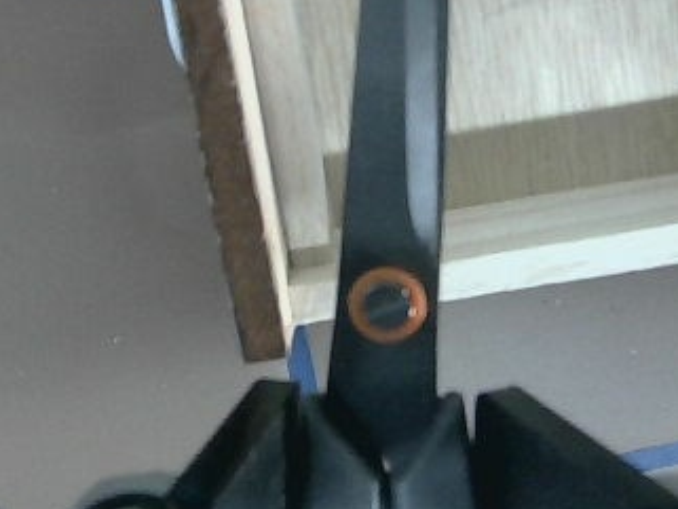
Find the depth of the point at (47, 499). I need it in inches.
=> 14.6
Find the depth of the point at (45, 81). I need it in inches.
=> 13.7
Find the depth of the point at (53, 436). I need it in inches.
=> 14.4
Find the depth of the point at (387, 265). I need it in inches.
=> 5.5
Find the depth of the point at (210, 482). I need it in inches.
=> 4.5
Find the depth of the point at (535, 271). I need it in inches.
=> 8.8
